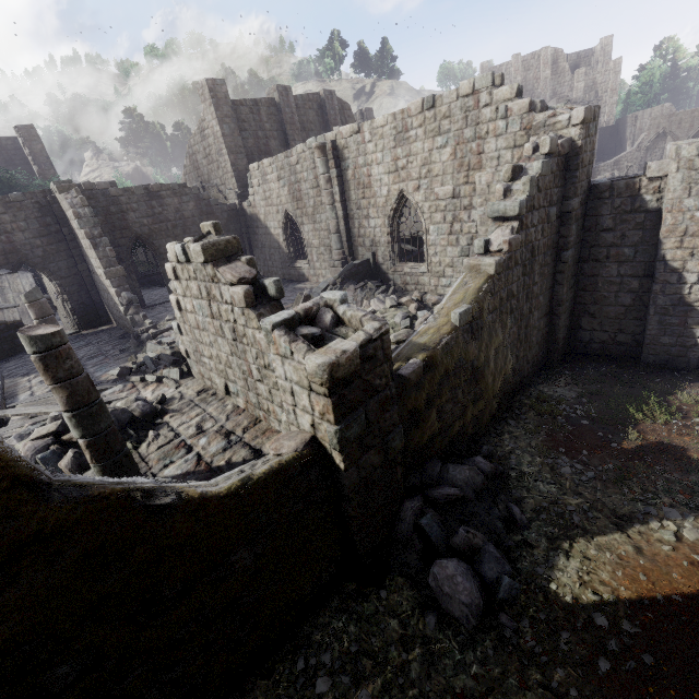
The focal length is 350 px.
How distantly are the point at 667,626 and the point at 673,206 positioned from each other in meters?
9.92

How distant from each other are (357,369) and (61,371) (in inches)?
175

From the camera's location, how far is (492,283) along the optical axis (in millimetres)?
8312

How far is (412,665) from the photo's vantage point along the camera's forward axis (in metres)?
5.04

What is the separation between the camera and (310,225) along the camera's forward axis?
19000mm

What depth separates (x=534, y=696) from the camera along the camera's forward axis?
4551mm

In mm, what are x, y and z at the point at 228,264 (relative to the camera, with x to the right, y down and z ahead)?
(-2263, -1587, 6555)

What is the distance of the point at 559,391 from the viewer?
10688mm

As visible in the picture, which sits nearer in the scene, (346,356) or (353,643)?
(346,356)

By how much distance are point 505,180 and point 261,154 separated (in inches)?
796

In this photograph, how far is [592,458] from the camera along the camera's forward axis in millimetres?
8109

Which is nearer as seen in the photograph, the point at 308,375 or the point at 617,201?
the point at 308,375

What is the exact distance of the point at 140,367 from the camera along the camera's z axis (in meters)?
11.7

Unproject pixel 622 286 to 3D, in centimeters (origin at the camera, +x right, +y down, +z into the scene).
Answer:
(869, -200, 1114)

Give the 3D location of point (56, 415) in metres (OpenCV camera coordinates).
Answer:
(-7.11, 1.60, 8.48)

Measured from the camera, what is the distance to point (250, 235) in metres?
23.9

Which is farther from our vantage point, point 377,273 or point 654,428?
point 377,273

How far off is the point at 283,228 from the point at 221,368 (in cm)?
1452

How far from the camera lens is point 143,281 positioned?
28938mm

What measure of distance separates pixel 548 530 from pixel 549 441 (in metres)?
2.70

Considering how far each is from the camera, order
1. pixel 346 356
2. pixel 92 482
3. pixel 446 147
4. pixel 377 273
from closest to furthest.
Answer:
pixel 92 482 → pixel 346 356 → pixel 446 147 → pixel 377 273

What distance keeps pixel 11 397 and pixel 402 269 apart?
15.2m

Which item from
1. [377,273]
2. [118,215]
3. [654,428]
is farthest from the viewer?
[118,215]
